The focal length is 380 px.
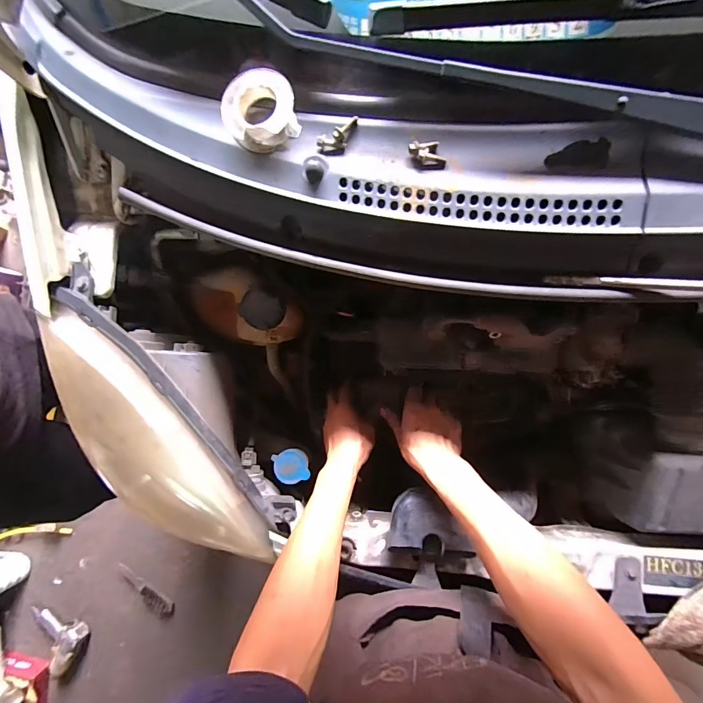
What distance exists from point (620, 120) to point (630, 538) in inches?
21.35

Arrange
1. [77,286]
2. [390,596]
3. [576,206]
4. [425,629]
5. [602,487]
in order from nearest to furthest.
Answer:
[576,206] < [425,629] < [77,286] < [390,596] < [602,487]

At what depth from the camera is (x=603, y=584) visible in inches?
19.92

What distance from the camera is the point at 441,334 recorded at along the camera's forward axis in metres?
0.45

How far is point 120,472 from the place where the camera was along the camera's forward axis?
1.581 ft

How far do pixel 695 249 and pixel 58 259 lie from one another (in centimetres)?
66.1

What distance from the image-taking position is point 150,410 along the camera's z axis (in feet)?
1.49

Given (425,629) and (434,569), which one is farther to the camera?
(434,569)

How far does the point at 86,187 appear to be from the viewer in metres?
0.47

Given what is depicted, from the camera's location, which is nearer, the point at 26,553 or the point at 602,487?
the point at 602,487

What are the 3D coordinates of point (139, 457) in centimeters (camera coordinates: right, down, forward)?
(-26.0, 13.0, 46.7)

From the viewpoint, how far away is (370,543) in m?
0.53

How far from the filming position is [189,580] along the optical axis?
1.48m

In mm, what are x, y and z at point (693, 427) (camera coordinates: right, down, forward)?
(427, 95, 476)

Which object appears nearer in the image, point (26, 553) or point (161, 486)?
point (161, 486)

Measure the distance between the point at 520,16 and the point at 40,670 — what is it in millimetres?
2266

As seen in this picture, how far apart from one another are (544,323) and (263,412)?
42.0 cm

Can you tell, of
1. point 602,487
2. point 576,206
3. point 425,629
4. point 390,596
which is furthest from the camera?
point 602,487

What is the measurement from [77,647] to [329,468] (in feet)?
5.56

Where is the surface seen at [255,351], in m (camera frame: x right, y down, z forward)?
(-0.150, 0.000, 0.595)

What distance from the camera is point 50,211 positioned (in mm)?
440

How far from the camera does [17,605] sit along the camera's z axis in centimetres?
148.8

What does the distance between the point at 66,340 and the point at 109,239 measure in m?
0.13
